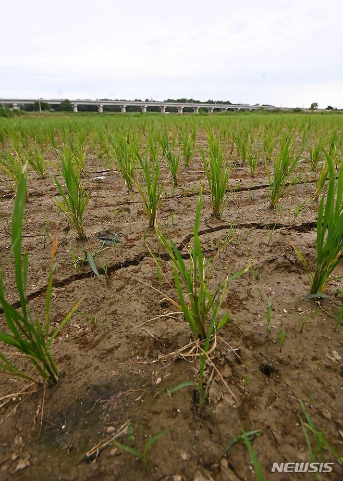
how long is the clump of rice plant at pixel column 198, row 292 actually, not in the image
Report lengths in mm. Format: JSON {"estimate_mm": 300}
